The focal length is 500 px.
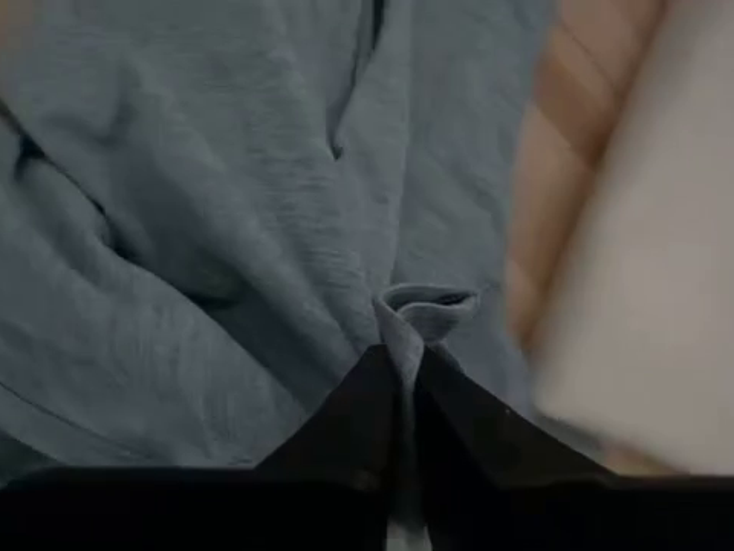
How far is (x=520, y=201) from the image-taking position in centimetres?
26.0

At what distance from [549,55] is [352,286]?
7.37 inches

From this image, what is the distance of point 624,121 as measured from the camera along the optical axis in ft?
0.86

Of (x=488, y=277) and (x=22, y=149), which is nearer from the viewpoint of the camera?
(x=22, y=149)

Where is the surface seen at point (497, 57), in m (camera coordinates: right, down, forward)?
(0.068, -0.113, 0.259)

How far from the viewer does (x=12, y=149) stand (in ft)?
0.54

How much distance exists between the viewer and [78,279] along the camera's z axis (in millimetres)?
155

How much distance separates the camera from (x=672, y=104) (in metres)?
0.25

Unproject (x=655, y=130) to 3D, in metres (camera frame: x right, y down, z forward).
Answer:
(0.143, -0.072, 0.249)

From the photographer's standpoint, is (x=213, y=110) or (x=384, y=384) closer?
(x=384, y=384)

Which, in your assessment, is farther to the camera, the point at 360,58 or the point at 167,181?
the point at 360,58

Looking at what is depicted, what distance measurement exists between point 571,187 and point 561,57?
2.84 inches

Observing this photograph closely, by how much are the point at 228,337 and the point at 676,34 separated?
276mm

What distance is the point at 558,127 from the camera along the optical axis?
26.9 centimetres

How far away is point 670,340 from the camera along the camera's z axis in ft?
0.78

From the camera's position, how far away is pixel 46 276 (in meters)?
0.15

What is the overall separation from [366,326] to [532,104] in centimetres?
16.6
